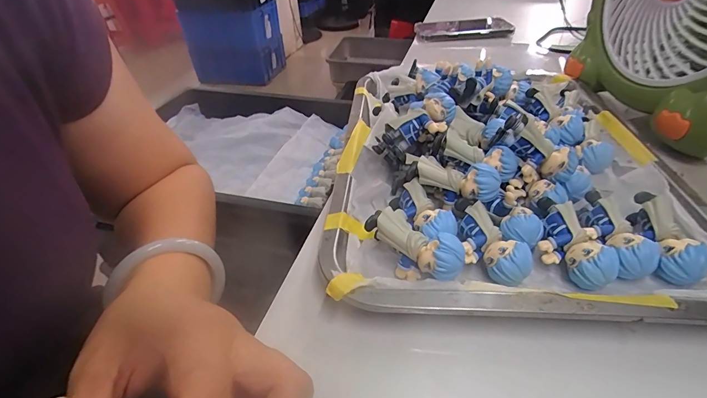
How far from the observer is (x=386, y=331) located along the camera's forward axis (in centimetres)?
20.9

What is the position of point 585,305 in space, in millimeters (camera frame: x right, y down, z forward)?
(120, 55, 186)

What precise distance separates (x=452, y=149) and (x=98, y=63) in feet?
0.75

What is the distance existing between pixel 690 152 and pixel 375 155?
27.6 cm

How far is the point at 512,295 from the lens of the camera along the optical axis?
193mm

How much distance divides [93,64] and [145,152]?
0.09m

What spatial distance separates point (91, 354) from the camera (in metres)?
0.15

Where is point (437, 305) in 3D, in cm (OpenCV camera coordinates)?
(4.5, 5.7, 19.4)

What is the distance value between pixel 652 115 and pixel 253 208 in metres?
0.53

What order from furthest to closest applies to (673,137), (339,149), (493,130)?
(339,149) → (673,137) → (493,130)

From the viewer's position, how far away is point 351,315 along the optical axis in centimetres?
21.6

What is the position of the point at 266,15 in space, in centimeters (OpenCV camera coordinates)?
(-58.5, -125.2, 254.1)

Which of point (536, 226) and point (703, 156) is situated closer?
point (536, 226)

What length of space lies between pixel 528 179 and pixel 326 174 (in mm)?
494

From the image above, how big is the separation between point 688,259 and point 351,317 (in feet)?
0.64

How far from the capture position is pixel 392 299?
198 millimetres

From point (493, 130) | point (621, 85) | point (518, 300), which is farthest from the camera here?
point (621, 85)

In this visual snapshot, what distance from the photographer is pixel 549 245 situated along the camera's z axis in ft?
0.73

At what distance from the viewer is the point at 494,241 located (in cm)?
22.0

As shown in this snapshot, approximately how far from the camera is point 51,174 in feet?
0.72

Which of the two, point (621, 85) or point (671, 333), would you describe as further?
point (621, 85)

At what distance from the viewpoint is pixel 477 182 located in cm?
24.1

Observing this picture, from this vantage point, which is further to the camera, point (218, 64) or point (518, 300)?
point (218, 64)
